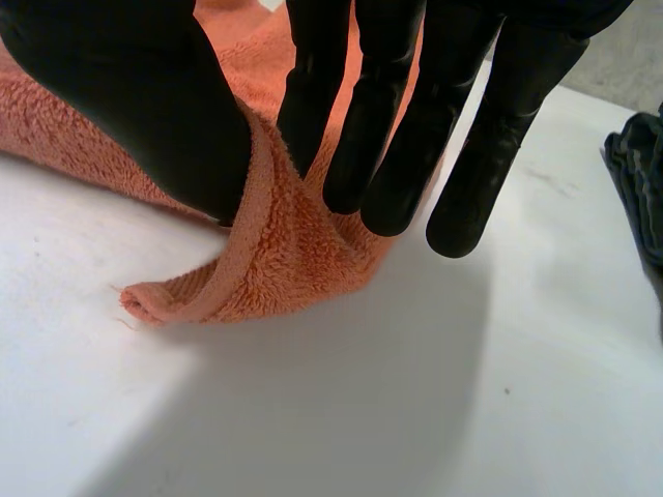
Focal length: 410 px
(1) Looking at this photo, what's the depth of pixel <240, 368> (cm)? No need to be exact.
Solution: That's 11 cm.
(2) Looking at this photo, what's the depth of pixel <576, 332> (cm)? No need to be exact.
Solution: That's 15 cm.
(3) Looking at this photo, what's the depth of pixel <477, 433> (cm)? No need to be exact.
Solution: That's 11 cm.
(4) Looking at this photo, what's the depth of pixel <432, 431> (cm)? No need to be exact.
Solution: That's 11 cm.
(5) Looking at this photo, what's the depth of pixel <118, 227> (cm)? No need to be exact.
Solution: That's 14 cm.
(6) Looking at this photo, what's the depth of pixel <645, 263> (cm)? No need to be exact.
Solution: That's 21 cm.
